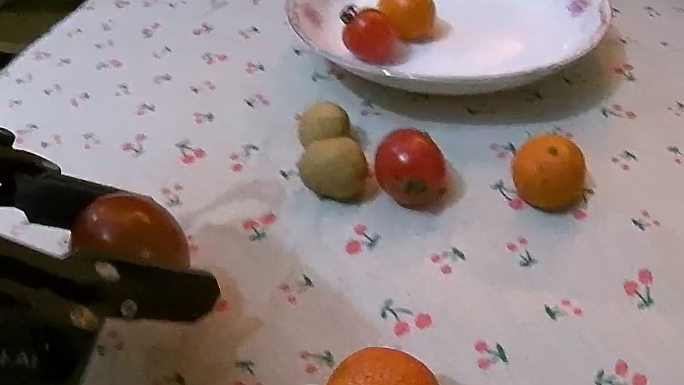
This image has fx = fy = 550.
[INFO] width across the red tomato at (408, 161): 0.029 metres
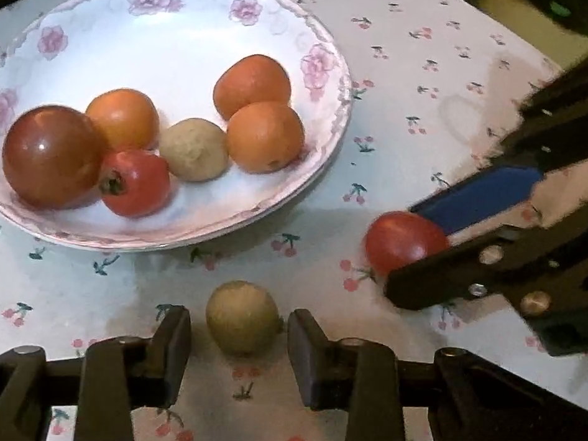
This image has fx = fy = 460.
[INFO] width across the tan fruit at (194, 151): 0.027 metres
